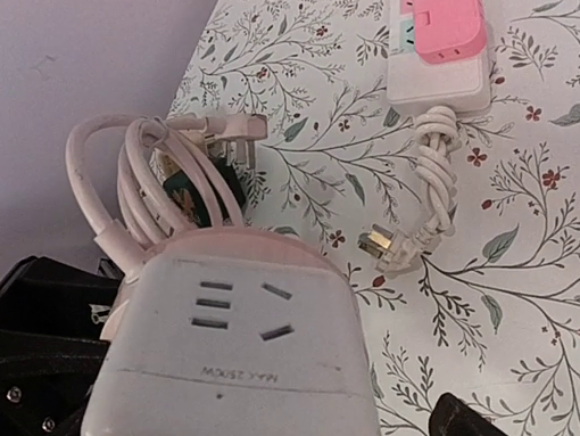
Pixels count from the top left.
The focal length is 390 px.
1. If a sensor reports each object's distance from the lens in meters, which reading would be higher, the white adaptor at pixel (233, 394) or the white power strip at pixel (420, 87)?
the white power strip
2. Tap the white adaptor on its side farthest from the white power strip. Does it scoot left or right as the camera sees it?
right
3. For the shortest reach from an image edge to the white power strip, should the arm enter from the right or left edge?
right
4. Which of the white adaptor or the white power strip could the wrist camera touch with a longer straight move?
the white power strip
